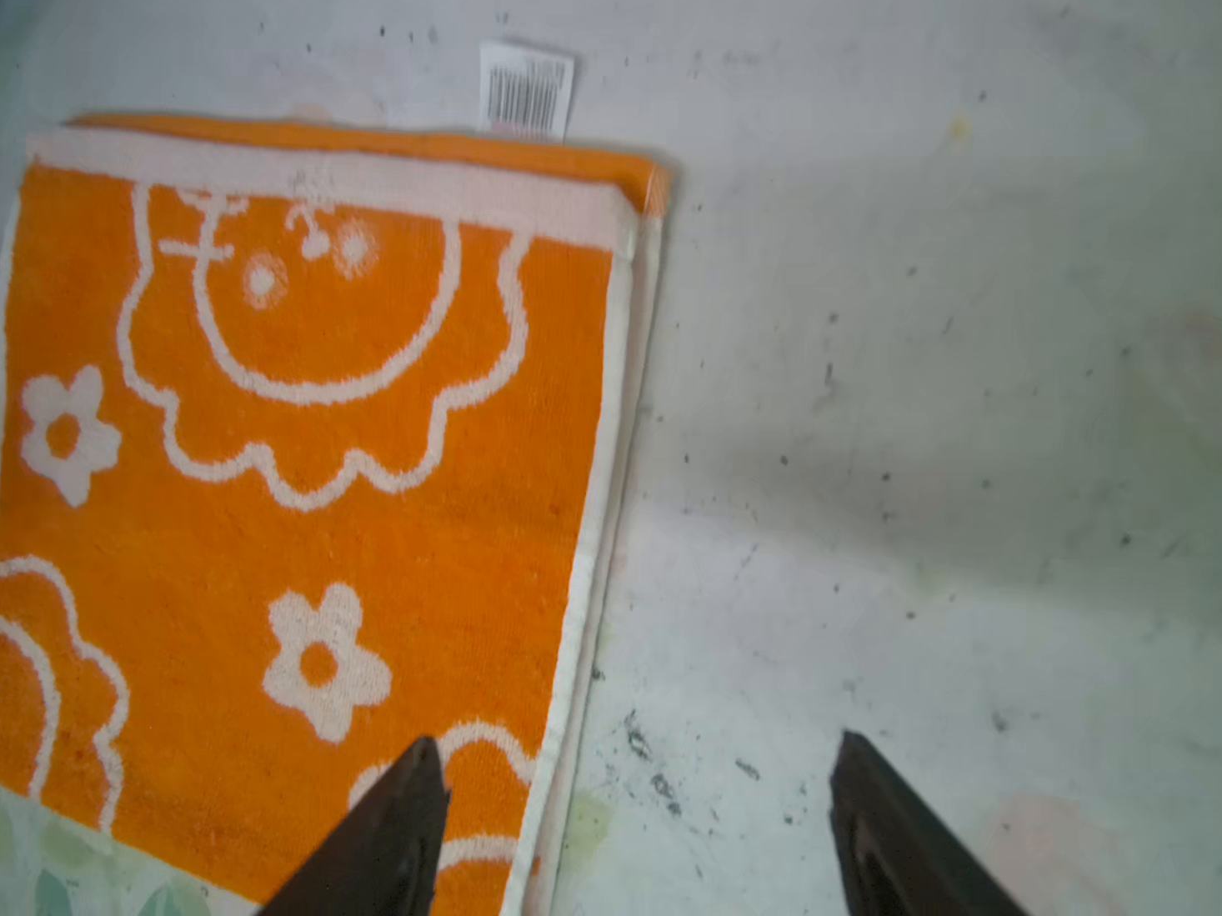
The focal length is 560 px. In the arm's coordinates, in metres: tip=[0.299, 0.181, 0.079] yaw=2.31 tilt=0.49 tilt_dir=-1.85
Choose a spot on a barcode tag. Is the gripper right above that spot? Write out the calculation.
Barcode tag: pixel (528, 77)
Where the gripper would land: (700, 610)
Gap right in the picture ≈ -0.056 m
Gap up in the picture ≈ 0.154 m
Picture right, in the arm's axes = (cos(yaw), sin(yaw)) = (cos(2.31), sin(2.31)) = (-0.674, 0.739)
Picture up, in the arm's axes = (-sin(yaw), cos(yaw)) = (-0.739, -0.674)
Move = gap right × picture right + gap up × picture up = -0.056 × (-0.674, 0.739) + 0.154 × (-0.739, -0.674) = (-0.076, -0.145) m
Target = tip + move = (0.299, 0.181) + (-0.076, -0.145) = (0.223, 0.036) m
Distance to move = √((-0.076)² + (-0.145)²) = 0.164 m
Lined up (within 0.02 m)? 0.164 ≥ 0.02, so no
